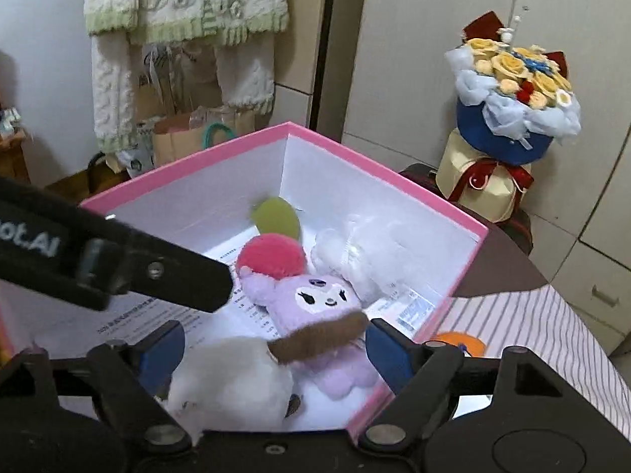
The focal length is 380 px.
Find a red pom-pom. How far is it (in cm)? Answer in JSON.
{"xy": [272, 254], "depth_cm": 29.7}
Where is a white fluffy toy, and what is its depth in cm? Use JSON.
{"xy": [370, 249], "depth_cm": 27.2}
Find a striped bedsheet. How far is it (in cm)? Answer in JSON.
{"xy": [561, 340], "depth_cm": 31.2}
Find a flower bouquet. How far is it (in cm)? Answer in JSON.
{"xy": [516, 108], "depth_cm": 46.7}
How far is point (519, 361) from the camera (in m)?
0.072
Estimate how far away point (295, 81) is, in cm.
111.2
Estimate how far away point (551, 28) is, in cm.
53.0
